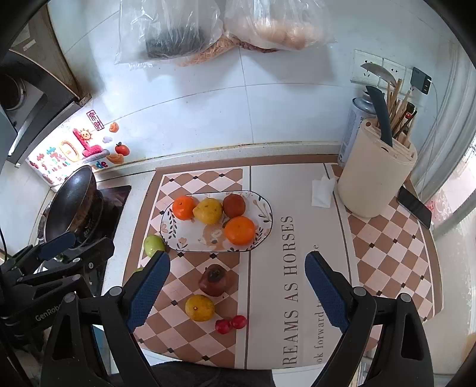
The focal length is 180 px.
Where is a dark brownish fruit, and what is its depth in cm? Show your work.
Pixel: (233, 203)
Endpoints: (223, 208), (244, 202)
Span in the image = sqrt((244 - 223)^2 + (208 - 202)^2) = 22 px
True span: about 5.0 cm
Depth = focal length * true span / span in the image = 180 * 5.0 / 22 = 40.9 cm
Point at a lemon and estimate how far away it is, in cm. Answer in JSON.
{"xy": [199, 307], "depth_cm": 30.3}
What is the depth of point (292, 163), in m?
0.53
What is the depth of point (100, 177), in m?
0.65
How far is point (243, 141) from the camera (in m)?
0.53
